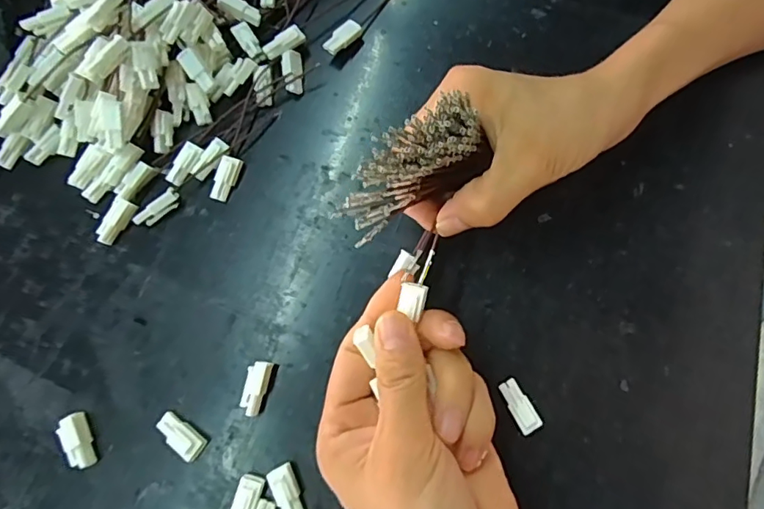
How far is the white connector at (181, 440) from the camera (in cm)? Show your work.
Edge pixels: (160, 418), (200, 455)
Real size ≈ 2.6 cm
Size in pixels = √((200 - 160)² + (455 - 418)²) = 54 px
Focal length ≈ 520 px
Depth = focal length · real size / size in pixels = 520 · 2.6 / 54 = 25.0 cm
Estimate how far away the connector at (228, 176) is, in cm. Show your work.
Edge pixels: (233, 157), (218, 202)
Real size ≈ 2.7 cm
Size in pixels = √((233 - 218)² + (202 - 157)²) = 47 px
Depth = focal length · real size / size in pixels = 520 · 2.7 / 47 = 29.9 cm
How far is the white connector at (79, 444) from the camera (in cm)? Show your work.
Edge pixels: (68, 414), (89, 468)
Real size ≈ 2.8 cm
Size in pixels = √((89 - 68)² + (468 - 414)²) = 58 px
Depth = focal length · real size / size in pixels = 520 · 2.8 / 58 = 25.1 cm
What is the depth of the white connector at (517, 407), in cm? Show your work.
Edge pixels: (504, 381), (535, 433)
Real size ≈ 3.0 cm
Size in pixels = √((535 - 504)² + (433 - 381)²) = 61 px
Depth = focal length · real size / size in pixels = 520 · 3.0 / 61 = 25.6 cm
